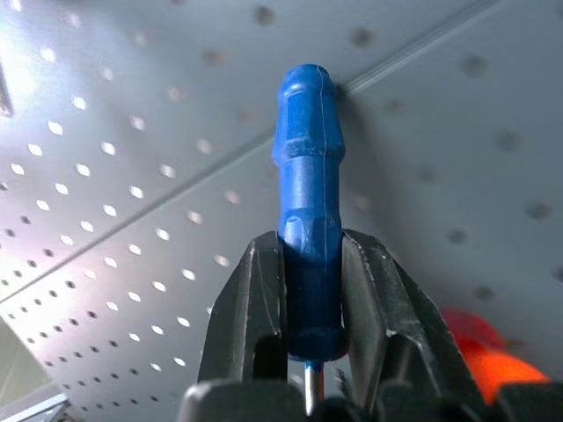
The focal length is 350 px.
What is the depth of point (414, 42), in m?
0.10
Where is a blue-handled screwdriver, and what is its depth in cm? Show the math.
Location: (309, 175)
Edge pixels: (279, 237), (341, 236)
Span in the image = √((341 − 279)² + (237 − 236)²) = 62 px
Actual span ≈ 1.7 cm
Distance from the camera = focal length × actual span / span in the image = 350 × 1.7 / 62 = 9.6 cm
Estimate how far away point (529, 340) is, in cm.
12.2
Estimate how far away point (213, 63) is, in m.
0.13
